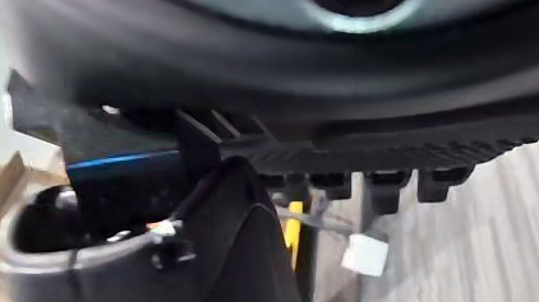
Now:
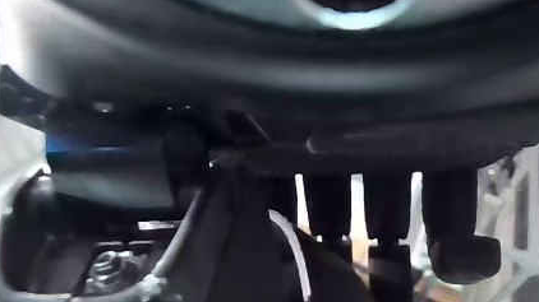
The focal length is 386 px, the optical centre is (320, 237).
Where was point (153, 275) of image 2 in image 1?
moved
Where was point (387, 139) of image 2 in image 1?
on the gripper
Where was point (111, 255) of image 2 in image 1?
moved
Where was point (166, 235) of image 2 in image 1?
moved
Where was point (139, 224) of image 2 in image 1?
moved
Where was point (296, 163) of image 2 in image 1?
on the gripper
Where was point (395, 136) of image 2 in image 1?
on the gripper
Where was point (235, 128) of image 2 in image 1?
on the gripper
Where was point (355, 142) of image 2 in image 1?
on the gripper
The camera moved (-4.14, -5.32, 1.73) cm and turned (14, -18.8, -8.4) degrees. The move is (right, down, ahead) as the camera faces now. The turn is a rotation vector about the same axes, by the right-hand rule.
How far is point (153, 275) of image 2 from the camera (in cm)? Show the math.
Same point in image 1: it moved, so can't triangulate
Estimated depth: about 4.7 cm
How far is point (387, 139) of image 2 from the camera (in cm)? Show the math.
Same point in image 1: it moves with the camera, so can't triangulate
Estimated depth: about 6.2 cm
